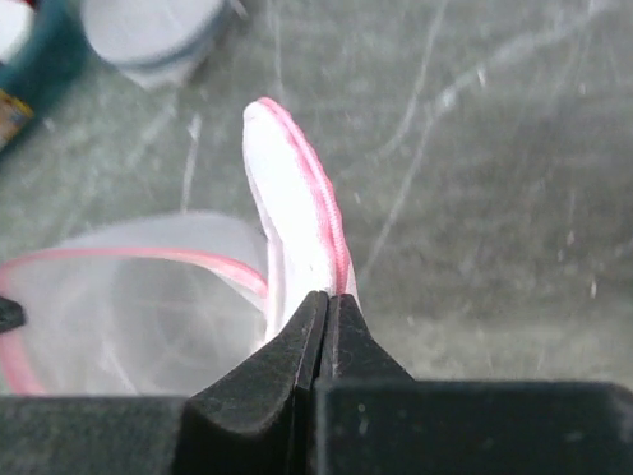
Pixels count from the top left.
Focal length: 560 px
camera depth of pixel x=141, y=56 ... 0.513 metres
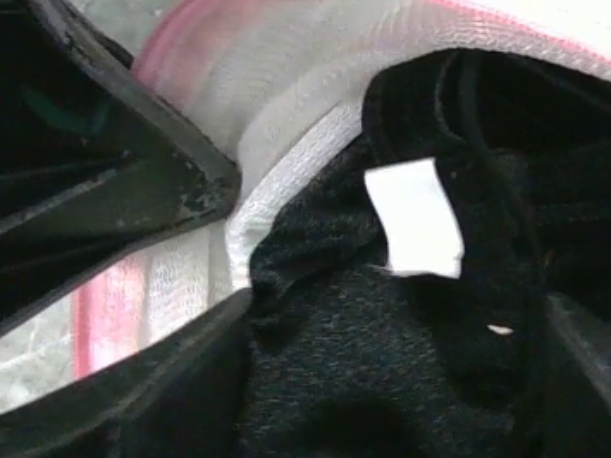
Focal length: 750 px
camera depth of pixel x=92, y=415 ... 0.085 metres
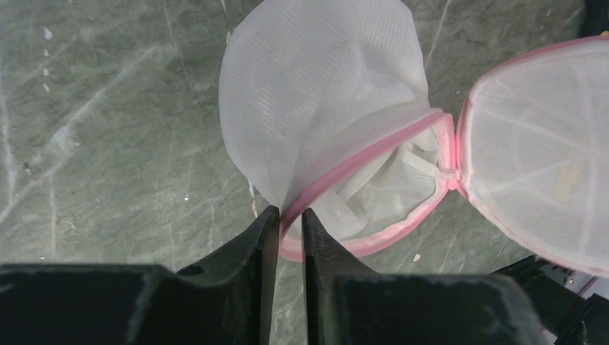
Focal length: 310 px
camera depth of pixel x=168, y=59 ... 0.202 metres
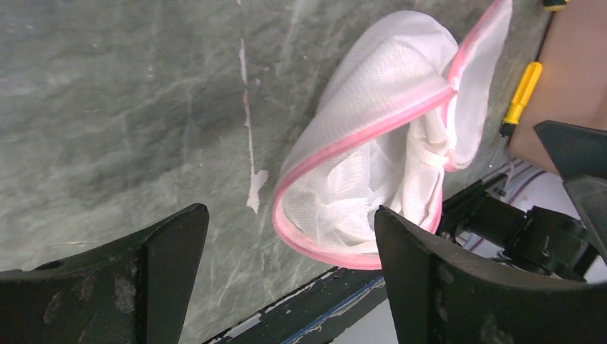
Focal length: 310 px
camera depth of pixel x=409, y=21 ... 0.177 metres
